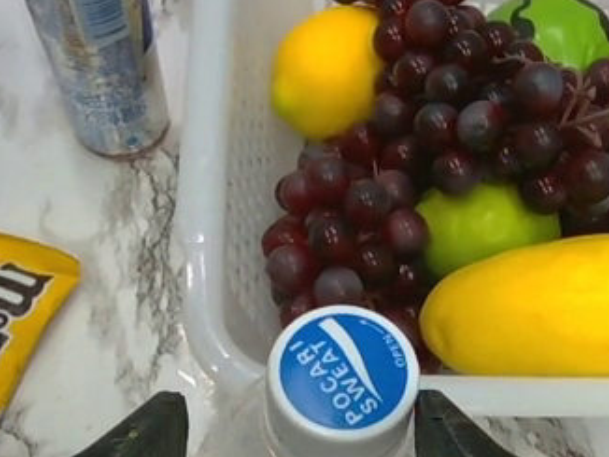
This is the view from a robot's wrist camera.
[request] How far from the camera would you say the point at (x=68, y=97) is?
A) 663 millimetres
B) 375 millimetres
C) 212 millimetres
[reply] B
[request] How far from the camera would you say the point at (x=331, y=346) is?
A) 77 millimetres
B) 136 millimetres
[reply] B
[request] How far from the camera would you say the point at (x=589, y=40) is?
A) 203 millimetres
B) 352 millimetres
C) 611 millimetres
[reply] B
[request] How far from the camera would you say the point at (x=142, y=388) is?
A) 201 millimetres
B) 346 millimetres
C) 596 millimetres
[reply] B
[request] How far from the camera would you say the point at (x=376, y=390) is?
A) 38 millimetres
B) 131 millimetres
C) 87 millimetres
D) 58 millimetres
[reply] B
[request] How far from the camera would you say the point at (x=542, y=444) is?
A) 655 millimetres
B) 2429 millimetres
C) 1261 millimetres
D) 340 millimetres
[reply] D
